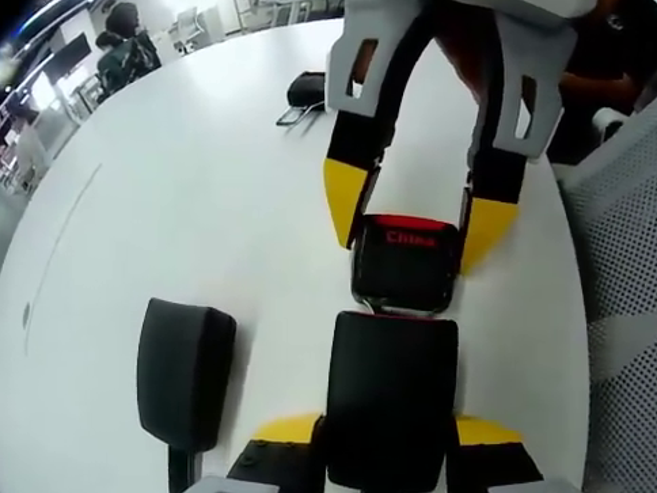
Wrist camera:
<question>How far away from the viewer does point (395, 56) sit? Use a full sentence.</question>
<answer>The distance between the lens and point (395, 56) is 9.7 centimeters.</answer>
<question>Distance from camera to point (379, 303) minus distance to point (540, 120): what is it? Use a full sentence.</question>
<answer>Along the viewing axis, point (379, 303) lies beyond point (540, 120) by 4.5 centimeters.</answer>
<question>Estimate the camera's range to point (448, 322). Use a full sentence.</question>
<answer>The camera's distance to point (448, 322) comes out to 10.2 centimeters.</answer>
